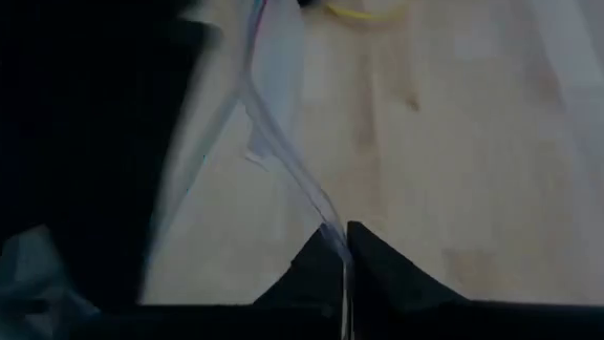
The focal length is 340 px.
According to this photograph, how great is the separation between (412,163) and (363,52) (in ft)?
0.416

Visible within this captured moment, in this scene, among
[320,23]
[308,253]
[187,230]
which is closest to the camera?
[308,253]

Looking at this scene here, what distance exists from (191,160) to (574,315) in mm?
314

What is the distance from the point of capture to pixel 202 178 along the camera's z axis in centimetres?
31.0

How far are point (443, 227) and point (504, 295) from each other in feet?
0.217

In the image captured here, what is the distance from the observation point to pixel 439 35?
34.6cm

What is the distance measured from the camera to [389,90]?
32.7cm

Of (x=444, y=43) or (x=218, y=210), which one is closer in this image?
(x=218, y=210)

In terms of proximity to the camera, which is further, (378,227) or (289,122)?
(289,122)

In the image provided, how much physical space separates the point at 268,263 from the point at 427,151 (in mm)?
168

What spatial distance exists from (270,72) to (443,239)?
222 millimetres

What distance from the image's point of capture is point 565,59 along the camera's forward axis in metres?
0.323

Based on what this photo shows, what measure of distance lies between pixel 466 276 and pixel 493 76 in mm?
192

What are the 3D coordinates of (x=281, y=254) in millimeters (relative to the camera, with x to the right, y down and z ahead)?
(-17, 69, 279)

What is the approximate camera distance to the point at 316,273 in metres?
0.068

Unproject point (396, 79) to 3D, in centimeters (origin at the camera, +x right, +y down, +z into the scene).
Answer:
(9.2, -8.8, 33.1)

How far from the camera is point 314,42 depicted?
35.6 centimetres

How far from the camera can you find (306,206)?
292 millimetres

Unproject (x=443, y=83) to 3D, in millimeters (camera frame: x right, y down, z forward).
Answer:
(135, -83, 325)

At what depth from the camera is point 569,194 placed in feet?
0.905

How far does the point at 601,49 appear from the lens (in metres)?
0.324

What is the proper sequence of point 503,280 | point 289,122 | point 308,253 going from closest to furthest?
point 308,253, point 503,280, point 289,122
